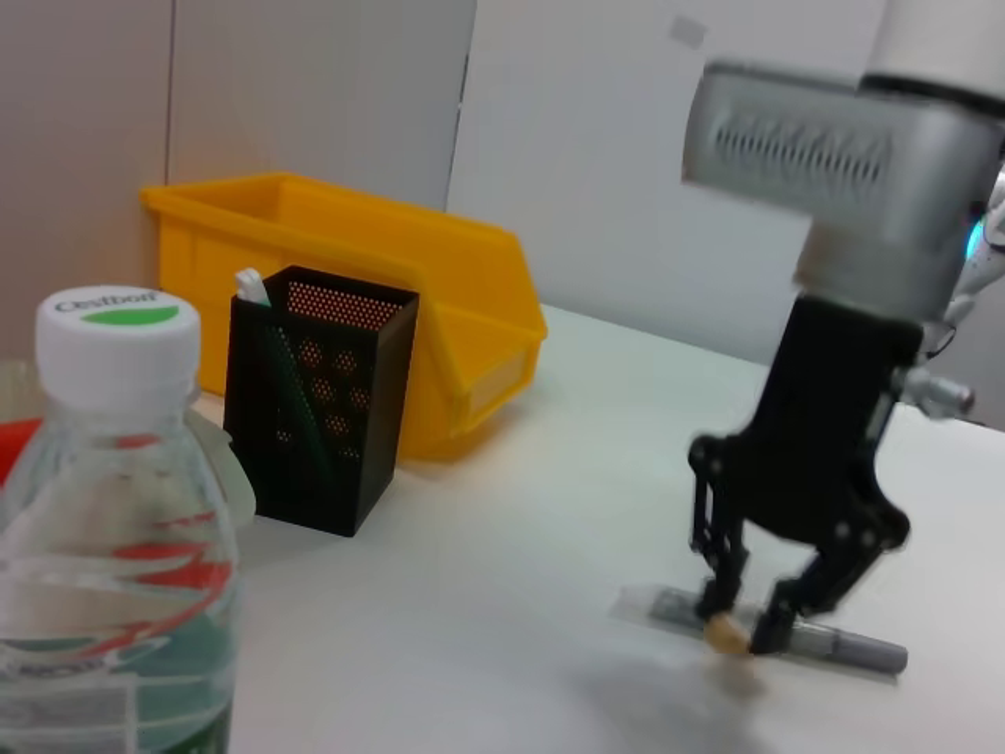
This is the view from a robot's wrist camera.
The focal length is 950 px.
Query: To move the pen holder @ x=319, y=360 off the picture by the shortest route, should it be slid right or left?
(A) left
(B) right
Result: (A)
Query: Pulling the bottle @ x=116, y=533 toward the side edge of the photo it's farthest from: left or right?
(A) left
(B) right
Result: (B)
